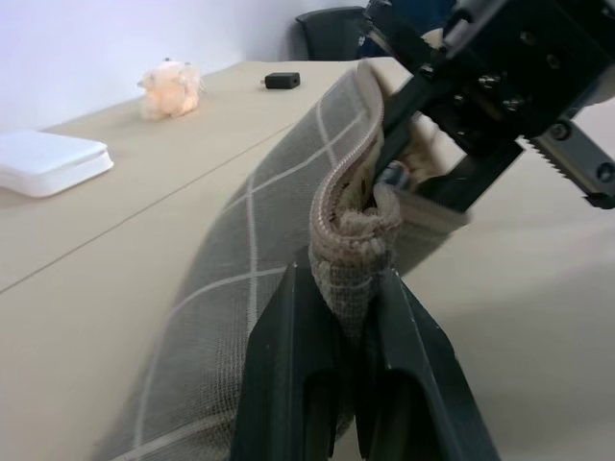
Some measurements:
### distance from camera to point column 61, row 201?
Around 34.3 centimetres.

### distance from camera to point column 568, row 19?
Around 10.1 centimetres.

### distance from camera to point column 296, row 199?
Around 12.3 centimetres.

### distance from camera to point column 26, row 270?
Around 25.5 centimetres.

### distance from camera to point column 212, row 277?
Around 12.7 centimetres.

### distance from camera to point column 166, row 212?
Around 30.1 centimetres.

